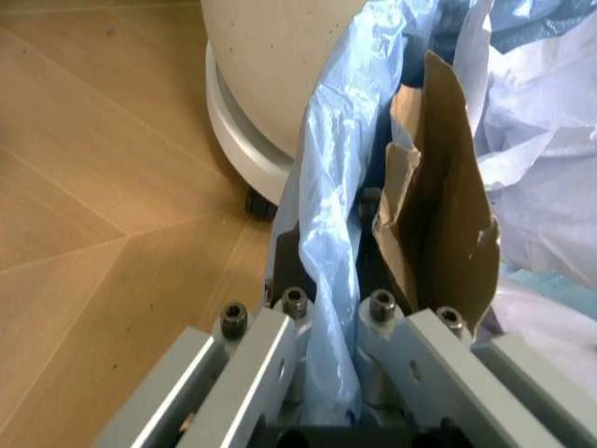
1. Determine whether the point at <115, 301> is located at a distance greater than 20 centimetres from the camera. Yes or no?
yes
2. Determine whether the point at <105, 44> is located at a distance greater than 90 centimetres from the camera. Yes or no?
no
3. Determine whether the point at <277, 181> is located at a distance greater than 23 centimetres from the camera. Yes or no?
yes
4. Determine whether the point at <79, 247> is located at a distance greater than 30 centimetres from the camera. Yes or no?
yes
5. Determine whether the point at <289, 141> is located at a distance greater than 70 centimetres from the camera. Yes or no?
no
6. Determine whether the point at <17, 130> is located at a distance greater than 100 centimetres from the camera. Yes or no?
no
